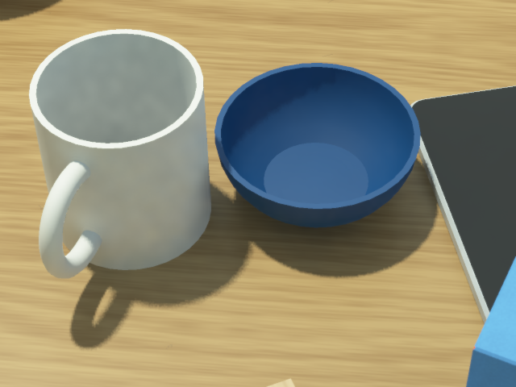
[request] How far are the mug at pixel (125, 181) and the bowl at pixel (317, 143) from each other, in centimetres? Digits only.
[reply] 13.0
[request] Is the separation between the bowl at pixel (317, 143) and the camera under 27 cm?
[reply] nope
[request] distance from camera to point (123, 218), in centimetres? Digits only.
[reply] 57.9
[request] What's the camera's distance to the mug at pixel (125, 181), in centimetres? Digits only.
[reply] 56.1
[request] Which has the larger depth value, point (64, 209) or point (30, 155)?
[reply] point (30, 155)
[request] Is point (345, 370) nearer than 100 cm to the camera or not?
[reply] yep
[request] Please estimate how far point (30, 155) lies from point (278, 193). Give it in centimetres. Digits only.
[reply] 13.0
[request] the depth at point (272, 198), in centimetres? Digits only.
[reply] 58.4
